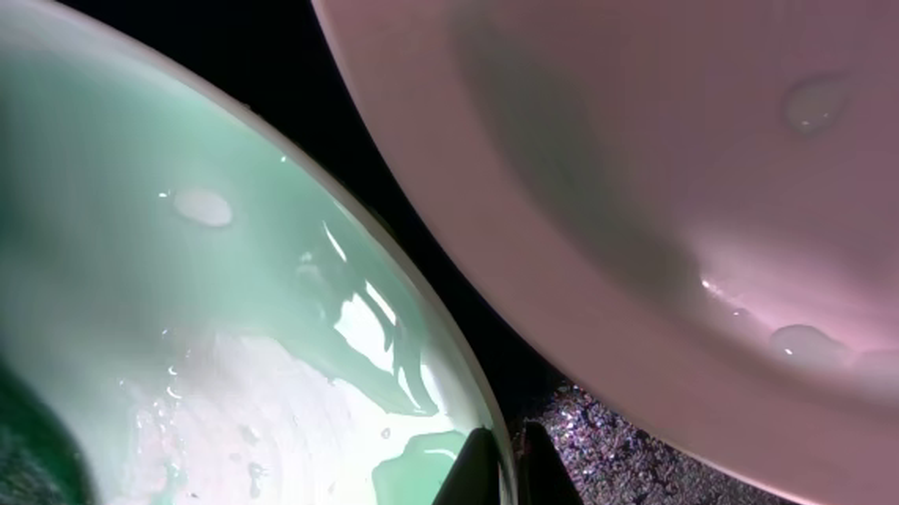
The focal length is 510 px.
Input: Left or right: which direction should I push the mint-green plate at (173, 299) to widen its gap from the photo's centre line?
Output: Left
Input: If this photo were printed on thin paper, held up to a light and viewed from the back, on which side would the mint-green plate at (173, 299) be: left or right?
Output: Right
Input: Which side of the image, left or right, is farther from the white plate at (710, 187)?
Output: Left
